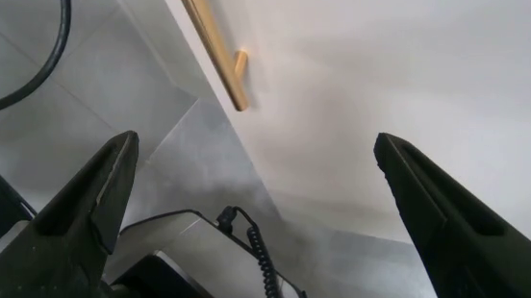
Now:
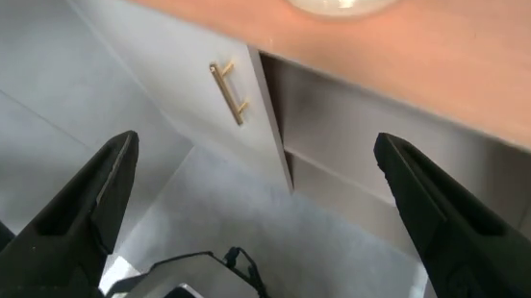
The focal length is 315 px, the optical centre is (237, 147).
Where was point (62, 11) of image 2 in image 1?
out of view
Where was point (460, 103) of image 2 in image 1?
out of view
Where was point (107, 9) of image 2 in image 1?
out of view
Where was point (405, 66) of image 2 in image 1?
out of view
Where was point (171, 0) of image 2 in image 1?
out of view
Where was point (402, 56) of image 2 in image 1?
out of view
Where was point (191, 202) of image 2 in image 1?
[187, 163]
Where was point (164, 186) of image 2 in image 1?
[156, 145]
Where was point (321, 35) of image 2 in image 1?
out of view
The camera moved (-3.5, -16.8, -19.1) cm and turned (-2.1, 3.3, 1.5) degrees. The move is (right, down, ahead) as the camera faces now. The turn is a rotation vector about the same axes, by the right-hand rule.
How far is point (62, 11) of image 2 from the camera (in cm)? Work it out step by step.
In image 1: out of view, so can't triangulate
Estimated depth: about 55.7 cm
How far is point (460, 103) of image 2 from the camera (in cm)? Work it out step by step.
In image 1: out of view, so can't triangulate
Estimated depth: about 22.6 cm
